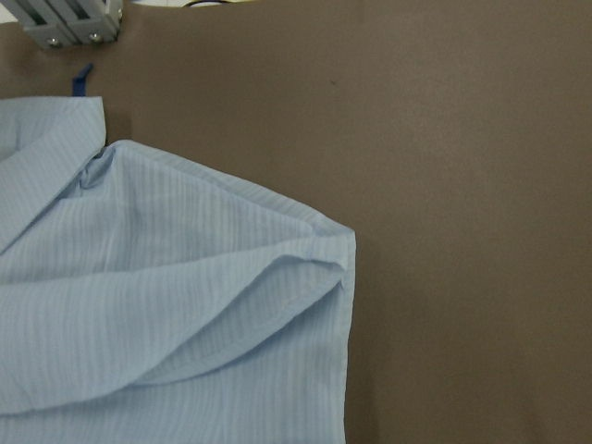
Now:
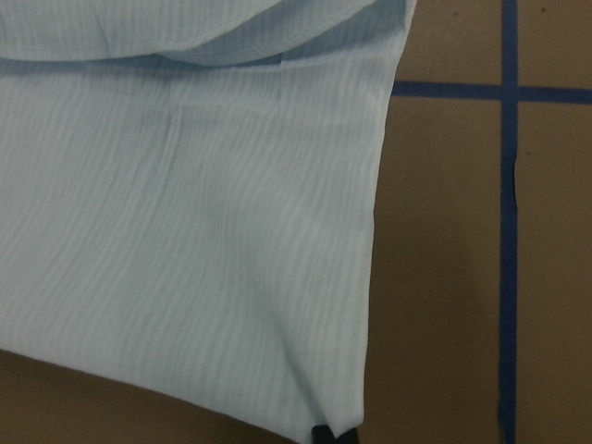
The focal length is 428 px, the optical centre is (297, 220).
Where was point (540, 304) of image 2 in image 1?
out of view
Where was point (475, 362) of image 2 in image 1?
out of view
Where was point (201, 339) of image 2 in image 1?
out of view
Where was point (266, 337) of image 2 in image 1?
out of view
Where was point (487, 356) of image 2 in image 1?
out of view
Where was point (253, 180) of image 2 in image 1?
out of view
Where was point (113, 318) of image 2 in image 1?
out of view
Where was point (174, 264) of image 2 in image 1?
out of view
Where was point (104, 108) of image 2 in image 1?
out of view
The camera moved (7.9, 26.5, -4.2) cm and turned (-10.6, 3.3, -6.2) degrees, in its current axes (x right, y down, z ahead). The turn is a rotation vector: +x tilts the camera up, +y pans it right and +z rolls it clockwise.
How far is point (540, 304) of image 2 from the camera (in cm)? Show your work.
In image 1: out of view, so can't triangulate
Estimated depth ≈ 24.5 cm
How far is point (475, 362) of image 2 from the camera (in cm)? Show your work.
In image 1: out of view, so can't triangulate
Estimated depth ≈ 24.2 cm
